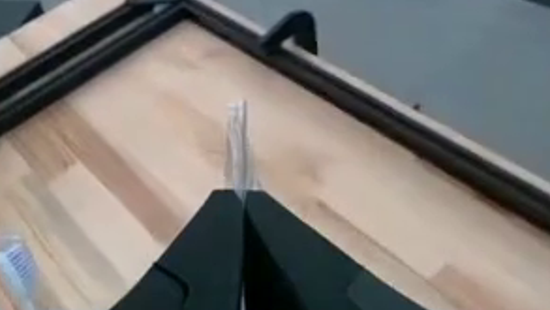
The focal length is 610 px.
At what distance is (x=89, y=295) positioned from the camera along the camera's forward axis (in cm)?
51.2

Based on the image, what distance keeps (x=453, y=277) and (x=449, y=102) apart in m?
1.44

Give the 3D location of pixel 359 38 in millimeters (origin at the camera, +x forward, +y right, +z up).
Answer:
(2111, 279, 398)

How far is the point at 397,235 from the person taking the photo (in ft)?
1.74

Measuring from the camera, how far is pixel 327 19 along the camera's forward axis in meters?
2.20

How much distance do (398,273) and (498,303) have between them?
0.07 m

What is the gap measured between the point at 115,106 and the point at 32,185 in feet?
0.43

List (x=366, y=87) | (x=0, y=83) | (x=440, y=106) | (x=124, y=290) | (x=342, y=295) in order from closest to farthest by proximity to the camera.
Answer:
(x=342, y=295), (x=124, y=290), (x=366, y=87), (x=0, y=83), (x=440, y=106)

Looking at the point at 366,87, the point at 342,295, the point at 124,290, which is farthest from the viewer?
the point at 366,87

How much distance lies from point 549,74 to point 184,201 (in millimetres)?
1622

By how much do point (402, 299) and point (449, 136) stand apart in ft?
1.72

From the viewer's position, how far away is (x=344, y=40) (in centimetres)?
211.2

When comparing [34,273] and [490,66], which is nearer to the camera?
[34,273]

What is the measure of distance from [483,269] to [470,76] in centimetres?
152.4

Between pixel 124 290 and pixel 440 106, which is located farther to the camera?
pixel 440 106

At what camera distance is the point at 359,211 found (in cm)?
54.8

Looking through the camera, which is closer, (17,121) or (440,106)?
(17,121)

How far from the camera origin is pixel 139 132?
63.6cm

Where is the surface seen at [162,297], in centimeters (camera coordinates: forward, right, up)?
(6.7, -1.3, -1.6)

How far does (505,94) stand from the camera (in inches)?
73.58

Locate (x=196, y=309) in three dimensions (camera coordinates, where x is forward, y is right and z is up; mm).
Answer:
(65, -9, -16)

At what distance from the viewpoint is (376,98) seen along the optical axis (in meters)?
0.62

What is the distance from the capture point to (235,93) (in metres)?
0.67
